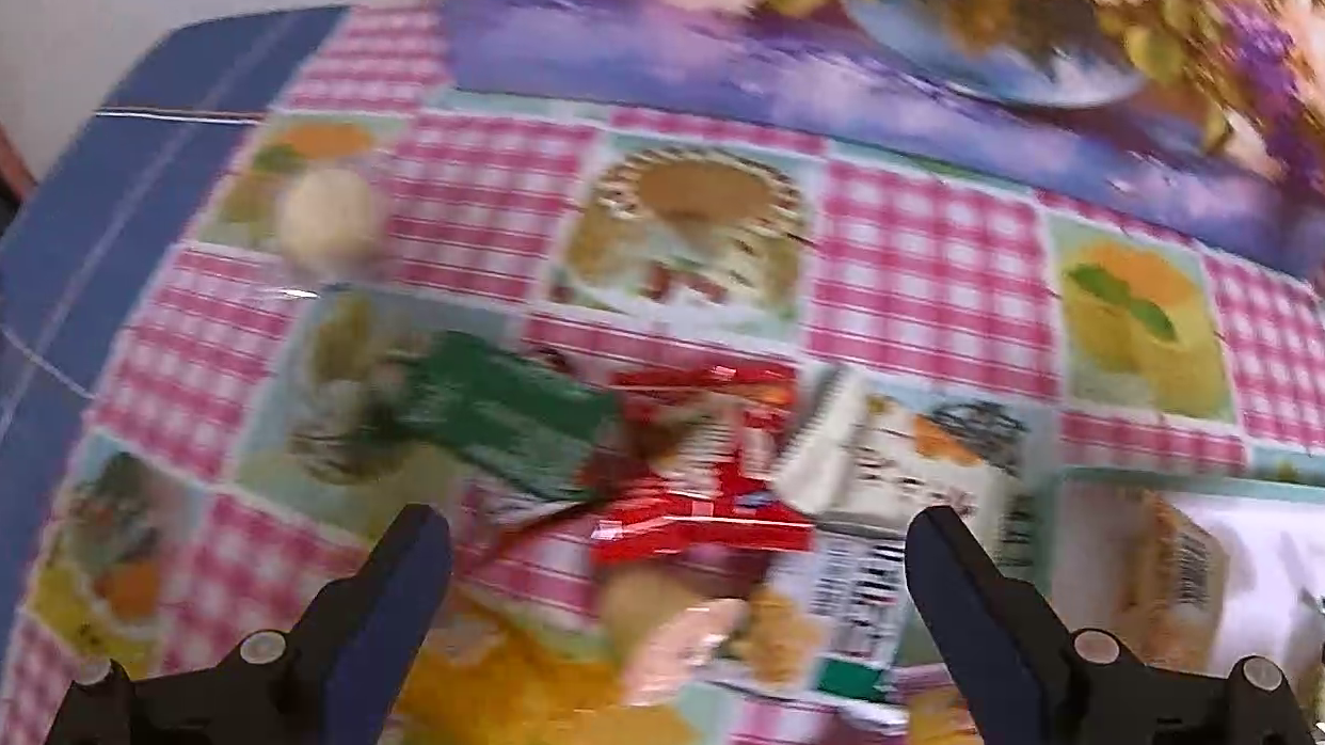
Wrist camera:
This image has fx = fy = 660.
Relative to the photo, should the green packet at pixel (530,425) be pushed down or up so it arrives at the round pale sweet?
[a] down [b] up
b
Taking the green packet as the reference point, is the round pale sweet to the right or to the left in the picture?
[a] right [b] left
b
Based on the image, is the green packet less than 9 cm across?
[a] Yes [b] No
a
